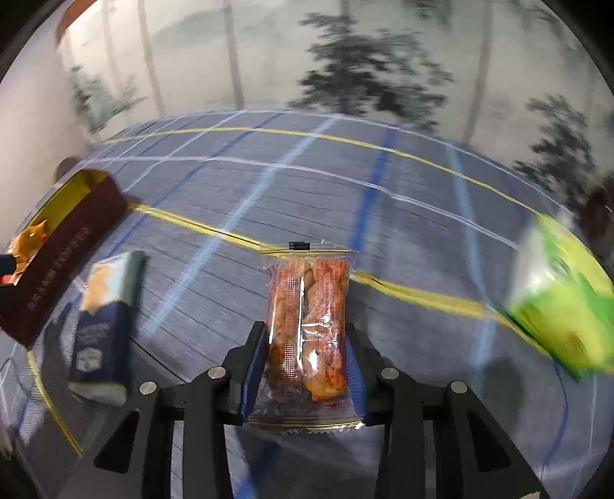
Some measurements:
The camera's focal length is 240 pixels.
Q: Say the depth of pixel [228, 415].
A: Approximately 2.4 in.
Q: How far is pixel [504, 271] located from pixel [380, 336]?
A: Close to 5.4 in.
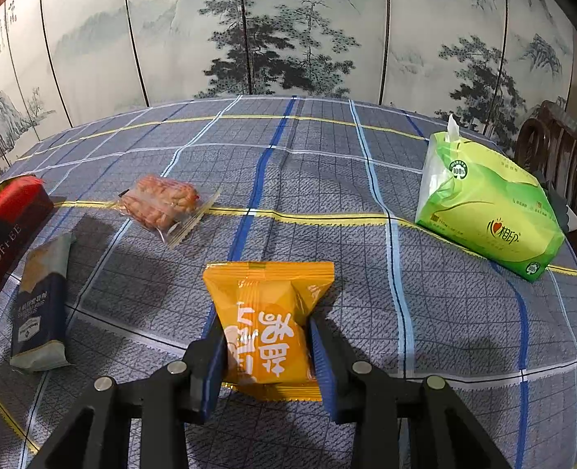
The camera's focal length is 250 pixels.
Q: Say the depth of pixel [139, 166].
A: Approximately 9.8 in.
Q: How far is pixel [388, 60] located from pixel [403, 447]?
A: Close to 40.0 in.
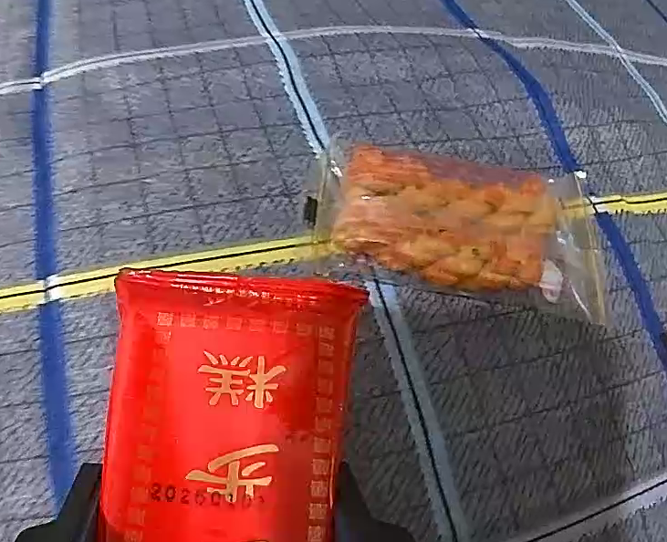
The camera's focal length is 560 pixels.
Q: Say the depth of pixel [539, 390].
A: Approximately 6.7 in.
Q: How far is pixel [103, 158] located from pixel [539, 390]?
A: Close to 6.7 in.
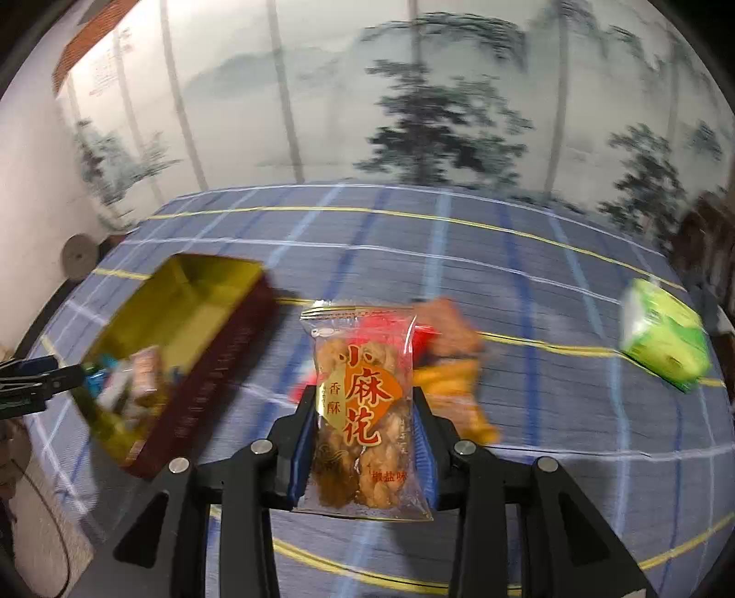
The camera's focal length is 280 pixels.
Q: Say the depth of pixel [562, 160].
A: Approximately 26.9 in.
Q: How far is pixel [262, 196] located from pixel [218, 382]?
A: Close to 17.7 in.
